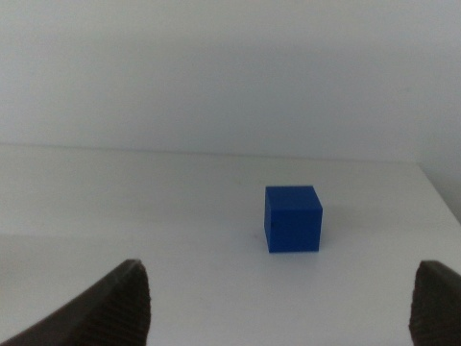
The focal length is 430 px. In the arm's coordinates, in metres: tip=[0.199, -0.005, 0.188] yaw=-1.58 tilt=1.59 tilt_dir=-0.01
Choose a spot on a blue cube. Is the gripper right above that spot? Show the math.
Blue cube: pixel (293, 207)
Spot straight below the gripper: below the image
Offset right in the image: about 0.025 m
Offset up in the image: about 0.281 m
Image right, in the arm's axes = (cos(yaw), sin(yaw)) = (cos(-1.58), sin(-1.58)) = (-0.009, -1.000)
Image up, in the arm's axes = (-sin(yaw), cos(yaw)) = (1.000, -0.009)
Move = offset right * image right + offset up * image up = 0.025 * (-0.009, -1.000) + 0.281 * (1.000, -0.009) = (0.281, -0.028) m
Goal = tip + move = (0.199, -0.005) + (0.281, -0.028) = (0.480, -0.033) m
Distance to move = sqrt(0.281^2 + (-0.028)^2) = 0.282 m
Lined up (within 0.02 m)? 0.282 >= 0.02, so no
